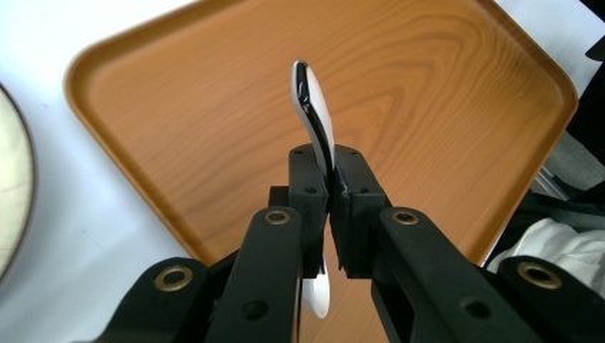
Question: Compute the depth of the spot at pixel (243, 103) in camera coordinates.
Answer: 21.1cm

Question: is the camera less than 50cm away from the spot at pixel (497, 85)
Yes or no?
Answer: Yes

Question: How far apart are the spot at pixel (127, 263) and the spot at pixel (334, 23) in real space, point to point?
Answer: 23.3cm

